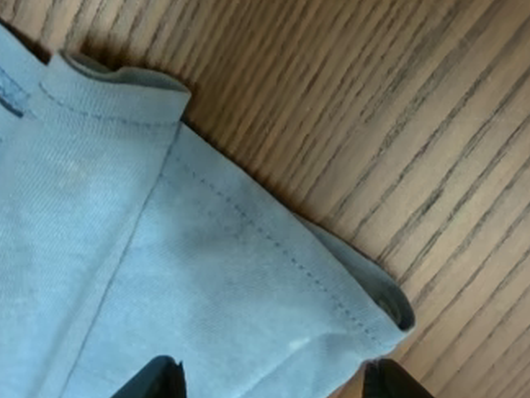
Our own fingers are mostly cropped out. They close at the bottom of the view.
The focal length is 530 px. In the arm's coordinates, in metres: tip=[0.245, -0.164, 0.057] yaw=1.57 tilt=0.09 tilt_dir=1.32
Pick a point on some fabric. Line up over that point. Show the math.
Fabric: at (17, 241)
Where the gripper would land: (252, 215)
Error right in the image ≈ -0.067 m
Error up in the image ≈ -0.006 m
Image right, in the arm's axes = (cos(yaw), sin(yaw)) = (cos(1.57), sin(1.57)) = (0.001, 1.000)
Image up, in the arm's axes = (-sin(yaw), cos(yaw)) = (-1.000, 0.001)
Move = error right × image right + error up × image up = -0.067 × (0.001, 1.000) + (-0.006) × (-1.000, 0.001) = (0.006, -0.067) m
Target = tip + move = (0.245, -0.164) + (0.006, -0.067) = (0.251, -0.231) m
Distance to move = √(0.006² + (-0.067)²) = 0.067 m
Already lined up (within 0.02 m)? 0.067 ≥ 0.02, so no
